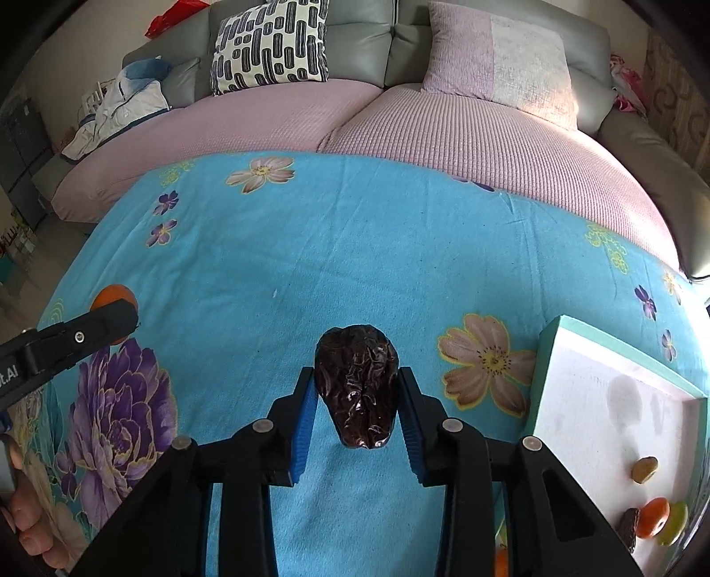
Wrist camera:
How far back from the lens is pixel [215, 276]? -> 8.5 in
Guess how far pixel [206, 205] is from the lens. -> 10.5 in
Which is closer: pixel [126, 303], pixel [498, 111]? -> pixel [126, 303]
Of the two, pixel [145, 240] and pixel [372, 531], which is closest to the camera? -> pixel [372, 531]
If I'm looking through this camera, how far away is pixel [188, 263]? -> 8.9 in
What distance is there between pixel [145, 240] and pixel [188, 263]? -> 3.9 in
